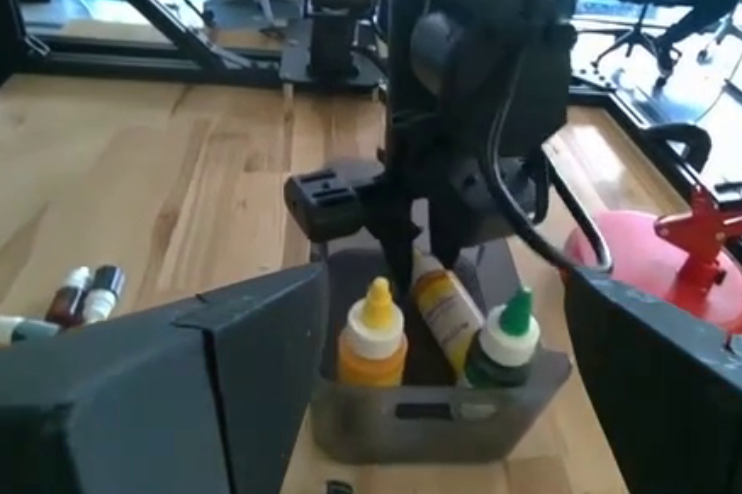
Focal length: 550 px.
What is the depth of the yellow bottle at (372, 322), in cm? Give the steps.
Real size ~ 5.0 cm
Endpoints: (372, 282), (372, 386)
Size in pixels = 386 - 282 = 104 px
Depth = focal length * real size / size in pixels = 550 * 5.0 / 104 = 26.4 cm
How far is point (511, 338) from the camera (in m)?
0.264
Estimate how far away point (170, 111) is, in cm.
59.2
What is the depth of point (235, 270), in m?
0.414
